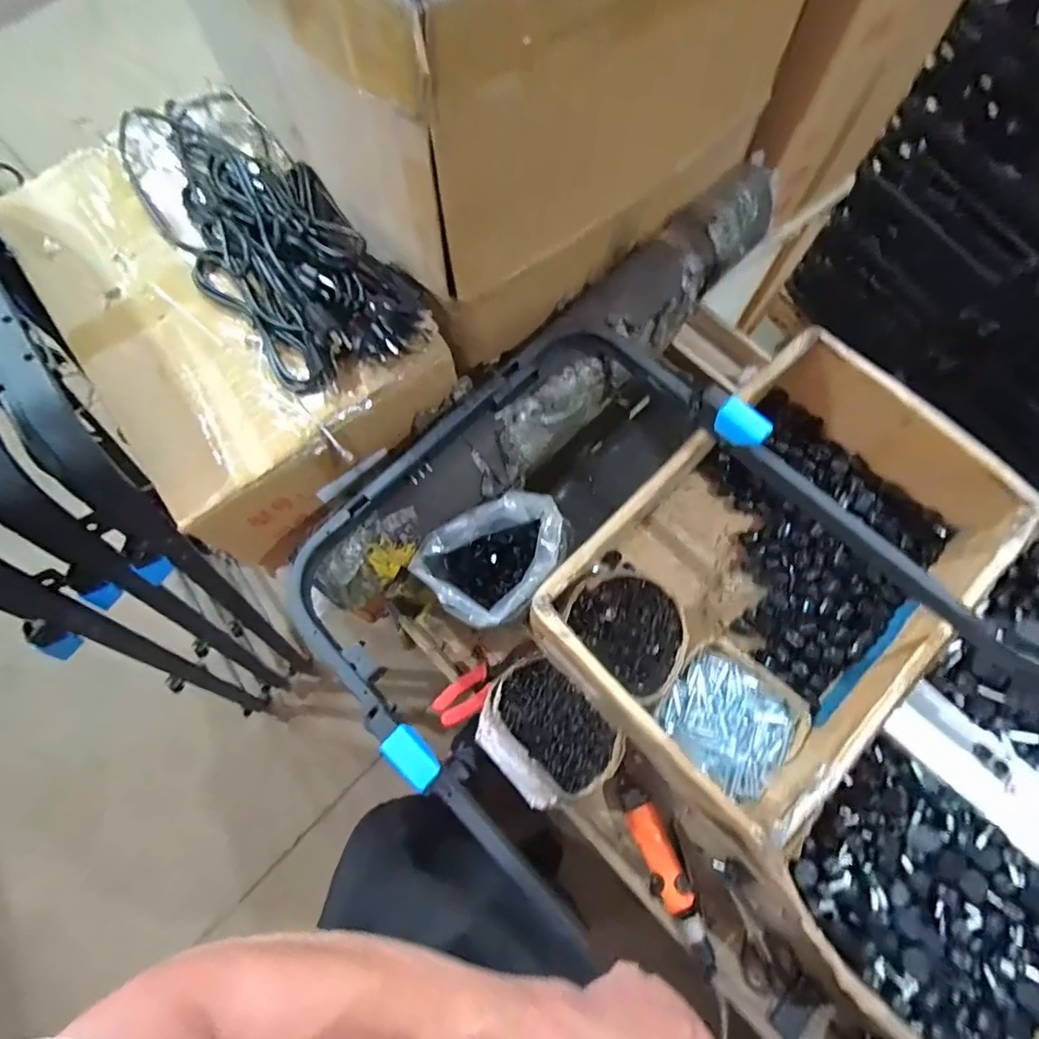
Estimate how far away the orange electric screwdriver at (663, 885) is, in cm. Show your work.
Edges: (628, 792), (711, 977)
Physical span across the line of sight ≈ 24.9 cm
Apparent span = √((711 − 628)² + (977 − 792)²) = 203 px
Focal length ≈ 530 px
Distance from the camera = focal length × physical span / apparent span = 530 × 24.9 / 203 = 65.0 cm
